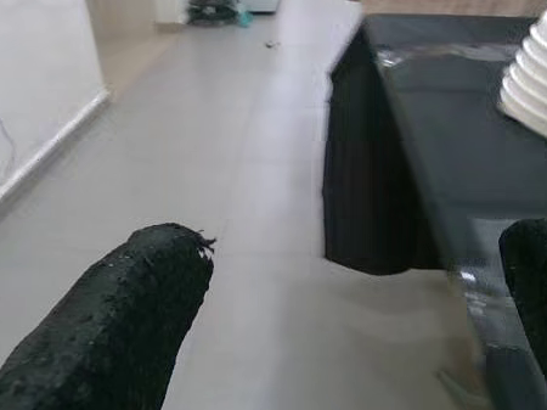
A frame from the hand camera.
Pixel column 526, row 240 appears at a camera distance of 8.7 centimetres.
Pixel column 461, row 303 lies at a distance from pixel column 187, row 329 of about 20.2 centimetres.
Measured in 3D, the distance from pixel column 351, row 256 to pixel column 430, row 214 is 75.5 centimetres.
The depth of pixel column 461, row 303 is 25.9 centimetres.
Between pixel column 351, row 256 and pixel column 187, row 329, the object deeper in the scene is pixel column 351, row 256.
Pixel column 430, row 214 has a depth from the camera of 32.8 centimetres.
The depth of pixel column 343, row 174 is 95.5 centimetres.
